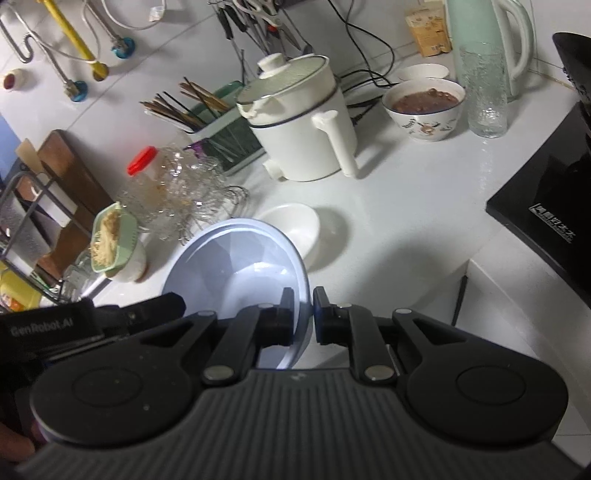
Would you say point x=222, y=102 sits under 200 mm away from the camera?
Answer:
nope
distance from camera to point x=150, y=221? I need it in millimetres. Digits only.
Answer:
517
Has point x=138, y=256 got more than 900 mm of space between it and the camera?
Answer:
nope
